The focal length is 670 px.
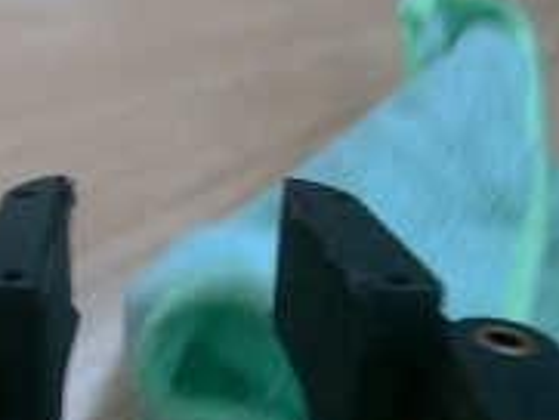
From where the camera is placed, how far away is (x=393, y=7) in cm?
34.5

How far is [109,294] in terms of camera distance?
17.7 centimetres

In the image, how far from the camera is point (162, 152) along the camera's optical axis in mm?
222

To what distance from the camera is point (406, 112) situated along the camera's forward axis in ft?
0.650

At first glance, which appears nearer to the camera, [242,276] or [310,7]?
[242,276]

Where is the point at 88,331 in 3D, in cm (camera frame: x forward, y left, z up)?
(16.7, 4.9, -3.2)

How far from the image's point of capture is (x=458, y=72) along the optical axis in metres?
0.205

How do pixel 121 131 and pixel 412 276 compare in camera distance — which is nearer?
pixel 412 276

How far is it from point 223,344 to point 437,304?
2.65 inches

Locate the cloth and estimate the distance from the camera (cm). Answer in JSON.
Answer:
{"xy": [467, 183], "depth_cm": 19.1}

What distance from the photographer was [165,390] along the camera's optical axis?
13.6 cm

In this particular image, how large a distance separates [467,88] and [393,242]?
0.121 metres

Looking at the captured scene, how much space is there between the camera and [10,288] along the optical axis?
0.242 ft

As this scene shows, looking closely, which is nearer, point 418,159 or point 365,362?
point 365,362

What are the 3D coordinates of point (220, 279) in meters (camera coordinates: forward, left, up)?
(0.134, 0.012, -0.014)

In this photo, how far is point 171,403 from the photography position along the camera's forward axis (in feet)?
0.438

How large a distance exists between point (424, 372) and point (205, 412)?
6.1 cm

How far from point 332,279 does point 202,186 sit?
0.437ft
